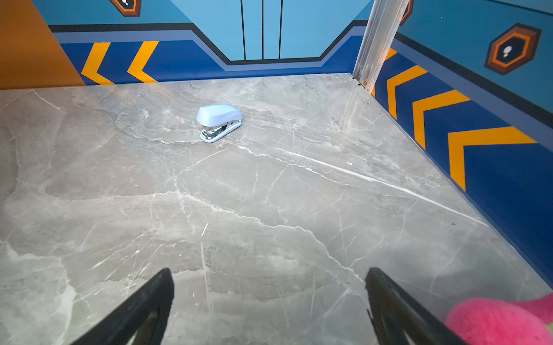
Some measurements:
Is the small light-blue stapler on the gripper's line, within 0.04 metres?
no
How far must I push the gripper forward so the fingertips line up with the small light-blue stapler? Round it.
0.18 metres
